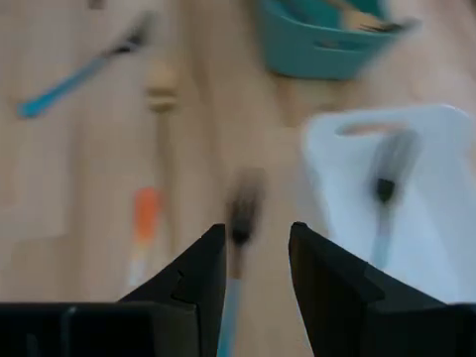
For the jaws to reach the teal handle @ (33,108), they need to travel 0.20 m to the left, 0.01 m up and 0.21 m forward.
